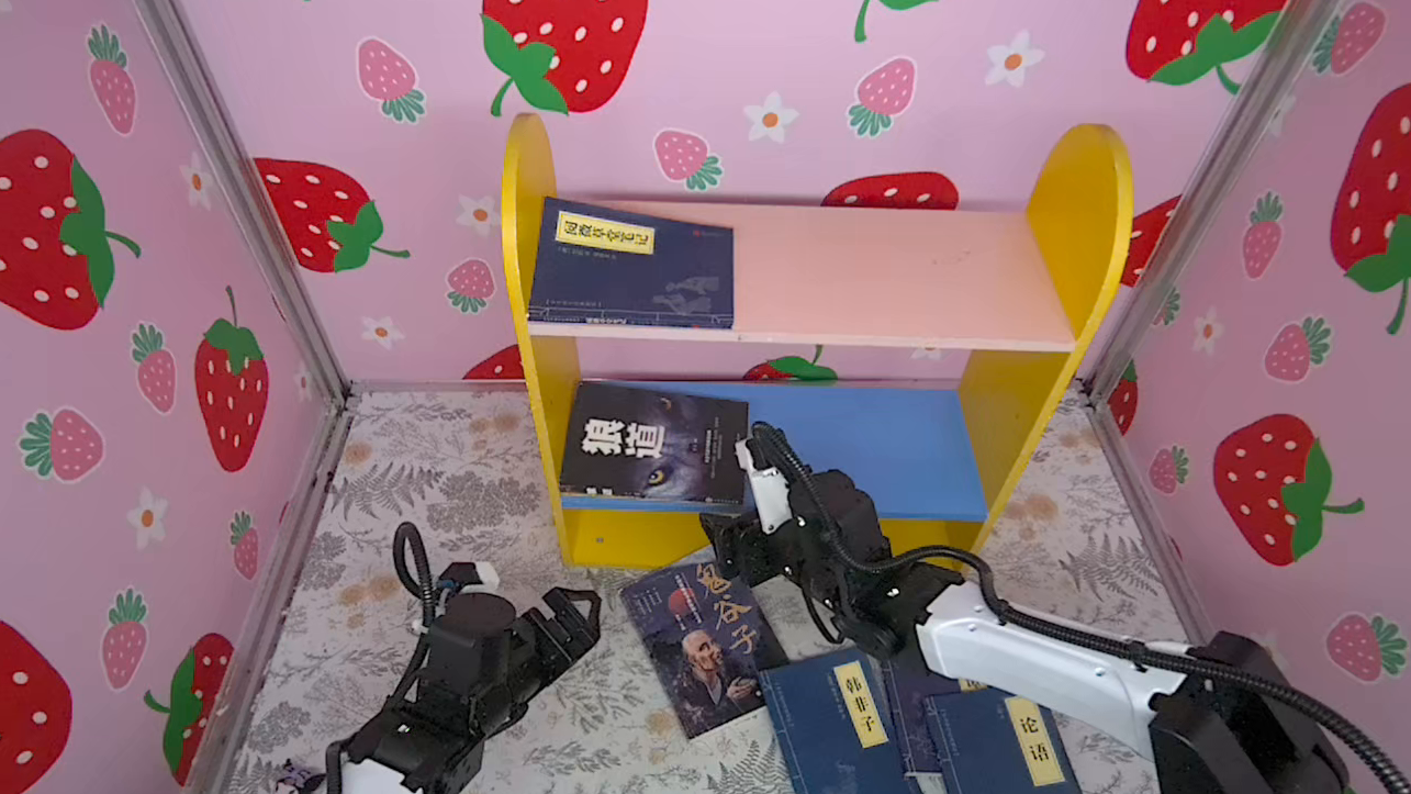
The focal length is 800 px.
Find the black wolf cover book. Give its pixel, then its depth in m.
(620, 443), 0.941 m
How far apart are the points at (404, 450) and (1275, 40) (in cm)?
118.2
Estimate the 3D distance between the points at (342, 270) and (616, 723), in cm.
72.2
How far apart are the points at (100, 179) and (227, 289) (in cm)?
24.0
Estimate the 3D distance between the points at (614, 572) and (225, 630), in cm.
49.3
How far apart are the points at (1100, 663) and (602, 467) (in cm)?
55.8
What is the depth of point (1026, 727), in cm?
86.1
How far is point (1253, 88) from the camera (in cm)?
91.5
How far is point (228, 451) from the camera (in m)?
0.991
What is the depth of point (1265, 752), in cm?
47.9
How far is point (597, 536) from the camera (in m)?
1.053
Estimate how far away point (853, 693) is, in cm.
90.5
